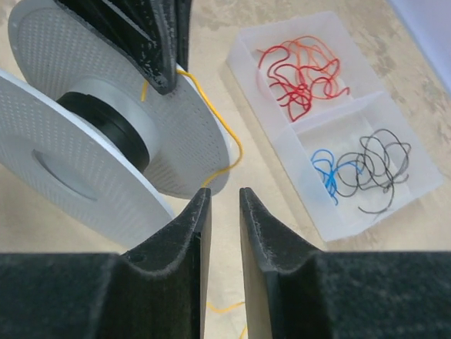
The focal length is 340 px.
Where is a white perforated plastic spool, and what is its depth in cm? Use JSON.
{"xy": [62, 54], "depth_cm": 22.0}
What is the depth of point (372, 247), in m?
0.428
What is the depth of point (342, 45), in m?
0.496
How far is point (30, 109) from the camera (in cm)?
16.2
